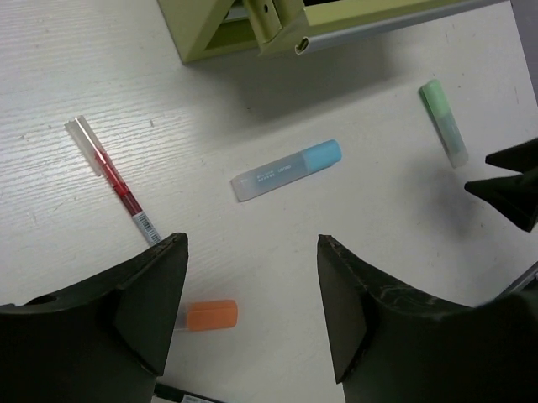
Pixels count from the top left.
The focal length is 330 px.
**Question:** Judging by the image, how wide do you think the orange cap is? Tell me briefly.
**Answer:** Probably around 22mm.

**Question:** What depth does the camera see the light-blue bar at? Tell me briefly.
**Answer:** Approximately 309mm.

**Question:** For a two-finger grasp, how wide is the light-blue bar? Tell me briefly.
**Answer:** Roughly 25mm.

**Question:** What's the depth of the orange cap in this frame? Tell me briefly.
**Answer:** Roughly 272mm.

**Question:** Which sits closer to the camera, the green-capped marker or the red pen, in this frame? Tell me briefly.
**Answer:** The red pen is nearer the lens.

